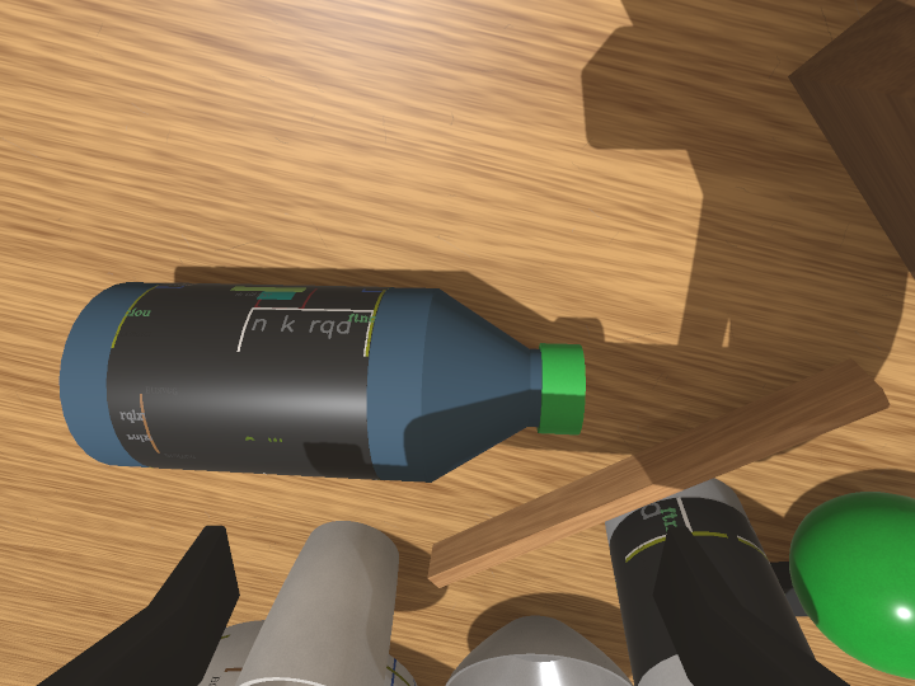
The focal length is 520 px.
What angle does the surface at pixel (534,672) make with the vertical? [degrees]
about 46 degrees
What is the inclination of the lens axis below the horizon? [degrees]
about 59 degrees
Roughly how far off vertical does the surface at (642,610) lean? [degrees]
about 0 degrees
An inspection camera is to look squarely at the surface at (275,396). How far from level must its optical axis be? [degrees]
about 64 degrees
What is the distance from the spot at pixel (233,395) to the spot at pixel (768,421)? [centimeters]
about 18.8 cm
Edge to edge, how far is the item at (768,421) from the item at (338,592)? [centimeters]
about 1.8 cm
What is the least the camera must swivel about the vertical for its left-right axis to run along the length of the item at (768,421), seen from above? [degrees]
about 38 degrees
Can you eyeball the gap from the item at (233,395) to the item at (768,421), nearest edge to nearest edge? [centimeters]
about 5.5 cm
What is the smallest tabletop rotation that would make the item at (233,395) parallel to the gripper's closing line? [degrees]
about 2 degrees
